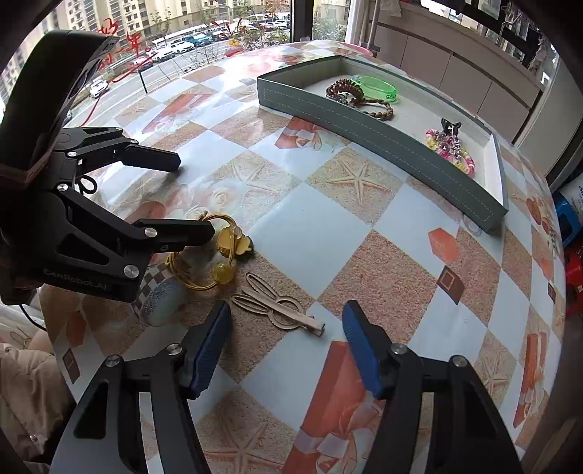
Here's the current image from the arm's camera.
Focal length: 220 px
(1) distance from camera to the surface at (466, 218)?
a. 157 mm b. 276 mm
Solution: a
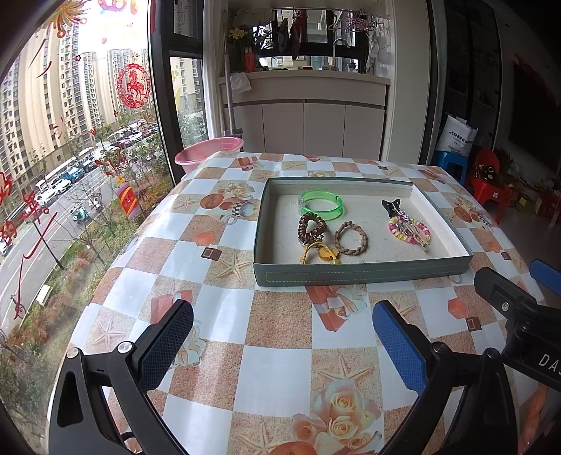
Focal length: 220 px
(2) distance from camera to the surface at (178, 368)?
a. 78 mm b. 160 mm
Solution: b
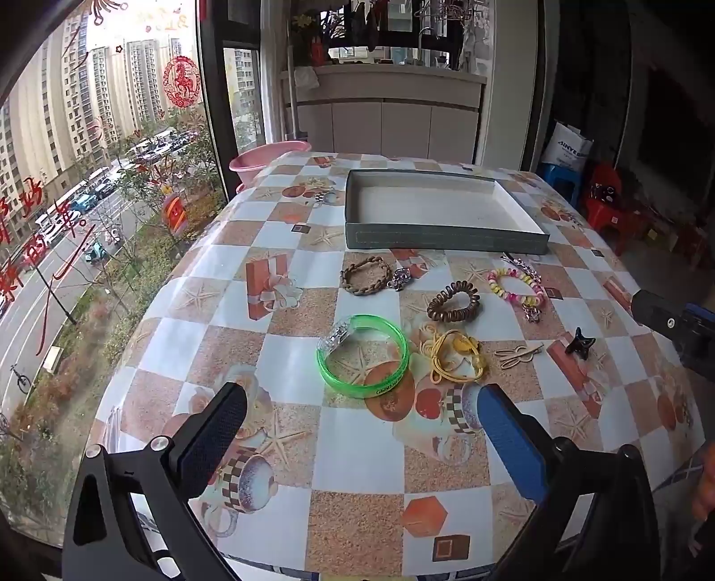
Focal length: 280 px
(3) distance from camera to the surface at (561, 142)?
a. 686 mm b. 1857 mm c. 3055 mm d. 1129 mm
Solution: d
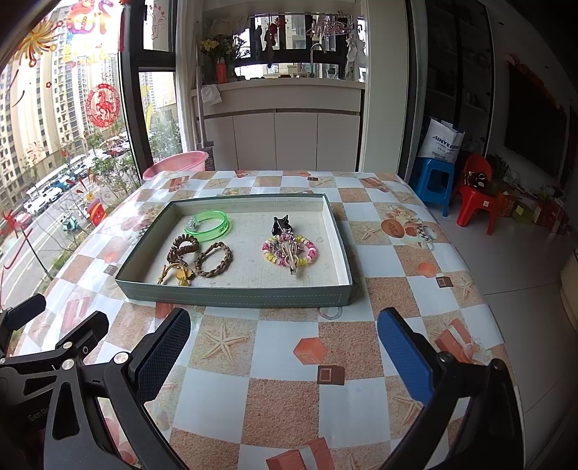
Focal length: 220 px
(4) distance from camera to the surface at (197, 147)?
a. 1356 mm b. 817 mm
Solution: a
